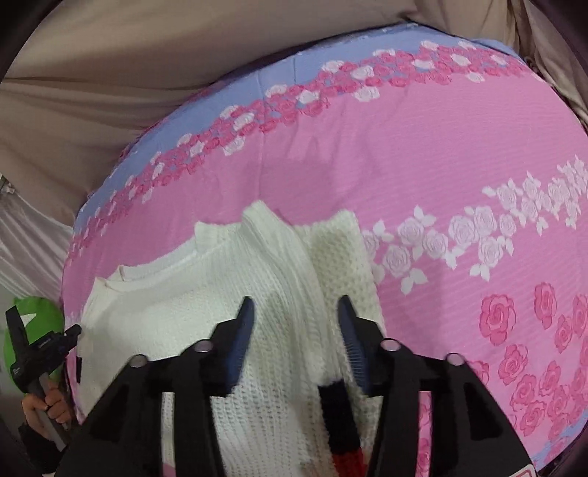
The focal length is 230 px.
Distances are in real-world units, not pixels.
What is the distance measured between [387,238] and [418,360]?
11.1cm

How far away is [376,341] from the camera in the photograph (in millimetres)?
81

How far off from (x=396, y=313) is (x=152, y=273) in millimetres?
272

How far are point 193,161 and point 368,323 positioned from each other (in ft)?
1.085

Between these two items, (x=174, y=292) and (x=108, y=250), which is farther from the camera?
(x=108, y=250)

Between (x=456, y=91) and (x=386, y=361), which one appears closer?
(x=386, y=361)

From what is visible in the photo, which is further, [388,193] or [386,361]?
[388,193]

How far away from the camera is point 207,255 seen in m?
0.210

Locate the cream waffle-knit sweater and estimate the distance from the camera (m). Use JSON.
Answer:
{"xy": [206, 316], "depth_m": 0.167}

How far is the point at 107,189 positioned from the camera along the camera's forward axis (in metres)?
0.473

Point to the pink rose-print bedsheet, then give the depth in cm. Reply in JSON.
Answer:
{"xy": [423, 154], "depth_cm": 17.5}

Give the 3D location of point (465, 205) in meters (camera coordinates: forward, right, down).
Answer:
(0.145, 0.140, -0.034)

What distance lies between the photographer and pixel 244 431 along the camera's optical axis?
106 millimetres

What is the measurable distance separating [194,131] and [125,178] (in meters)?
0.246

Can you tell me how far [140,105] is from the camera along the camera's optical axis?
420mm

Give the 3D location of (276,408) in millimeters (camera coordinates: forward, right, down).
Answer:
(112, -11, 99)

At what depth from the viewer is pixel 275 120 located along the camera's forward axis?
26.8 cm

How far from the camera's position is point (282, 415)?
0.110m

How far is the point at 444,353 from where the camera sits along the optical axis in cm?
11.9
